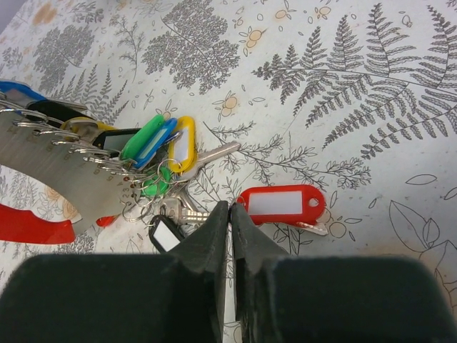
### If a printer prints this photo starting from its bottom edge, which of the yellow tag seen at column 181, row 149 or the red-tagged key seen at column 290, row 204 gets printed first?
The red-tagged key.

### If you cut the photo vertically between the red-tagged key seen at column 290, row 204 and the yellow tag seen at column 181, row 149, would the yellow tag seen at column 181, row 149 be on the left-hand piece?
Yes.

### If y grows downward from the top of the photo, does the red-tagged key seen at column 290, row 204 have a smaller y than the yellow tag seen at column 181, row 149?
No.

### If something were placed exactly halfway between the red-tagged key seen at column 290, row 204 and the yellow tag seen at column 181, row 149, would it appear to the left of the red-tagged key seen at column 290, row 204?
Yes.

